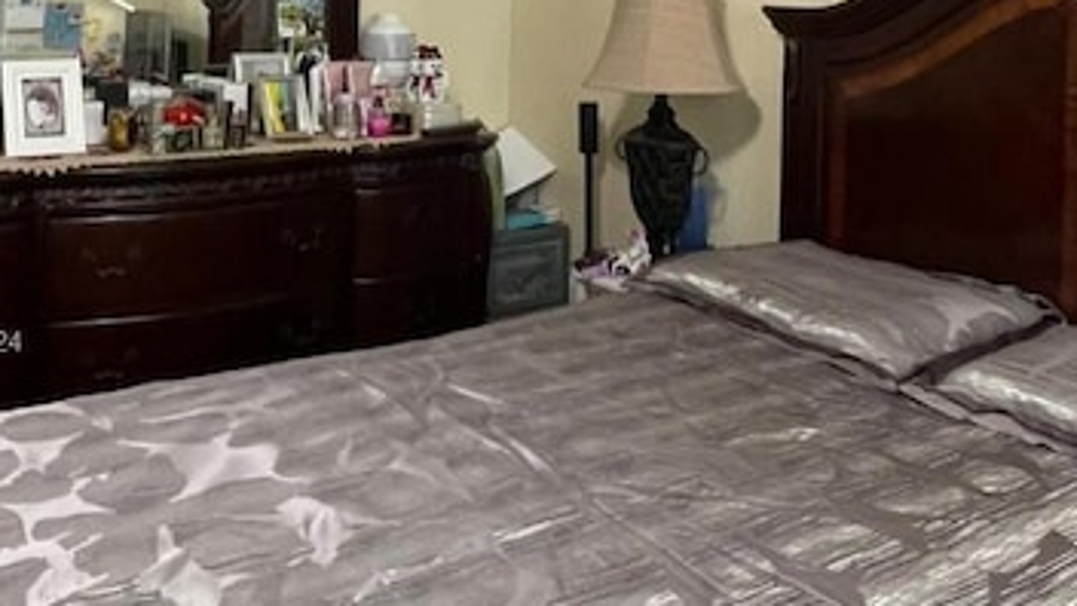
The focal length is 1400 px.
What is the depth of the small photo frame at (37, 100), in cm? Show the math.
Opposite edges: (43, 56), (43, 157)
Real size: about 23.9 cm
Size in the image = 157 - 56 = 101 px
Depth = focal length * real size / size in the image = 1400 * 23.9 / 101 = 331.3 cm
